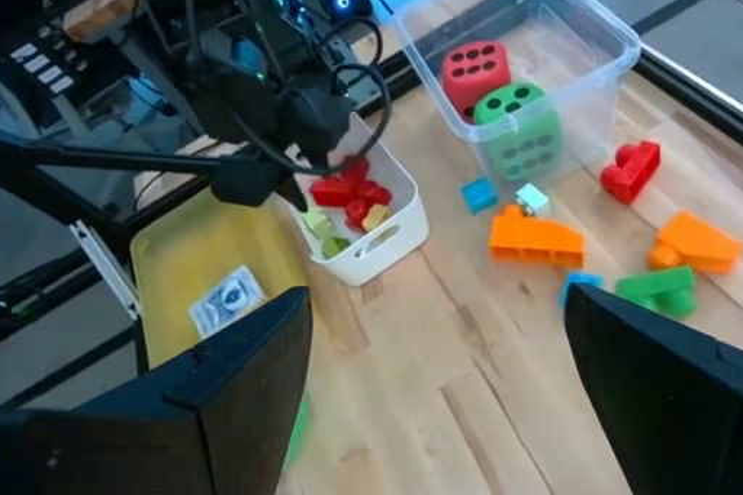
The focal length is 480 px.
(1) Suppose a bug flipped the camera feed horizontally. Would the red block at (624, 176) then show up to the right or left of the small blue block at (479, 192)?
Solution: left
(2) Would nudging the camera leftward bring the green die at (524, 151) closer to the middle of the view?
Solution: no
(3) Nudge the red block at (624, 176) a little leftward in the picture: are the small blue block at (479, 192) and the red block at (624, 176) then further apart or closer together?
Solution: closer together
